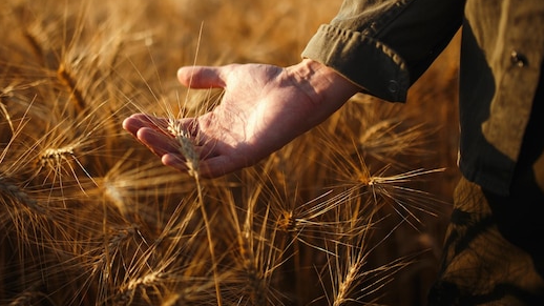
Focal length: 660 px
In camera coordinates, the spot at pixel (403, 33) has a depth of 69.7cm.
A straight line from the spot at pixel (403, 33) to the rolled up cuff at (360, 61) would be 5.4cm long.
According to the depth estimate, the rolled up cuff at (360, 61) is 70.4cm from the camera.
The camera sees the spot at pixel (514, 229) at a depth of 63.8cm.
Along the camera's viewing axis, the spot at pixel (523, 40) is 62.1cm out.
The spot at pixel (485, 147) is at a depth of 65.2cm.
